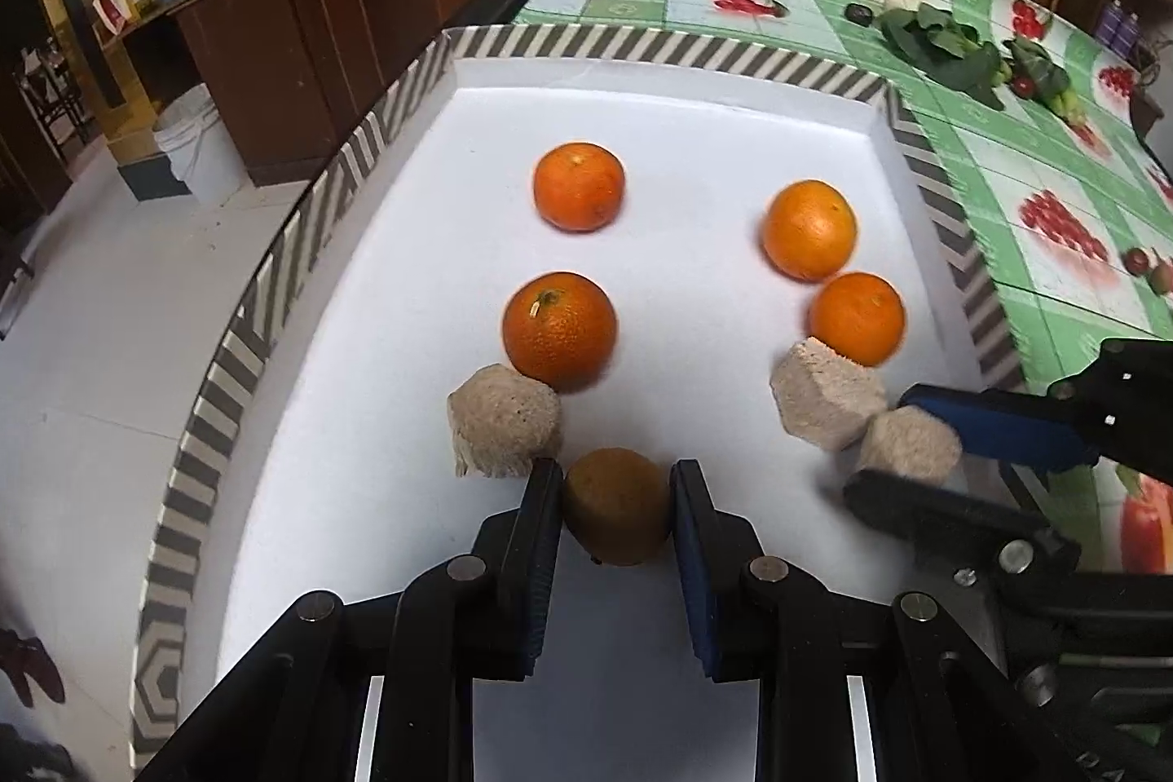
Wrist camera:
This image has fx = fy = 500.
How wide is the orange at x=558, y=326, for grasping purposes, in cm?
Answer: 3.0
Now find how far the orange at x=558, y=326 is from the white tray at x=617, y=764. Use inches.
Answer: 4.4
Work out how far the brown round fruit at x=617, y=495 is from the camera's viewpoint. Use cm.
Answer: 10.7
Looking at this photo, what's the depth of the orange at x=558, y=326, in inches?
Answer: 5.0
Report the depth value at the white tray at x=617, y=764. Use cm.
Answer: 9.2
